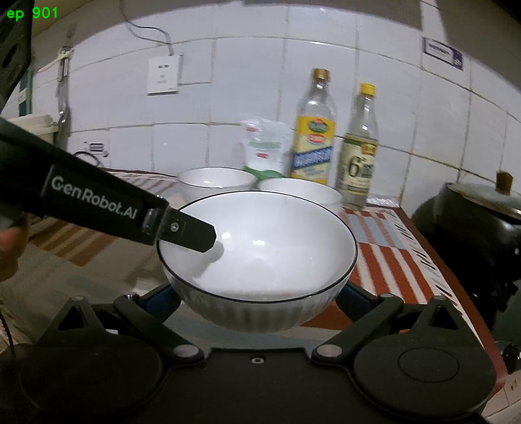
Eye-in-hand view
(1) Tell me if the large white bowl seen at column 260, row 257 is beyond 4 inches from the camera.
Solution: yes
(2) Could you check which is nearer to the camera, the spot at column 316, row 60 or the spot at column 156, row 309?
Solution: spot at column 156, row 309
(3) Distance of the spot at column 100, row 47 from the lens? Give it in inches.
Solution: 17
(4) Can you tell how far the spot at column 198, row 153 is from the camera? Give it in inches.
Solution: 21
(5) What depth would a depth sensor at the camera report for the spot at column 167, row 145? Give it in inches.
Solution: 21
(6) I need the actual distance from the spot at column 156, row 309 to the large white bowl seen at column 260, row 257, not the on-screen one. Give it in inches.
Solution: 4
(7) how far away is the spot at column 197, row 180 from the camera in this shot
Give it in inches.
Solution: 15
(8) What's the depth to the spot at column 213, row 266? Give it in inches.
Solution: 6
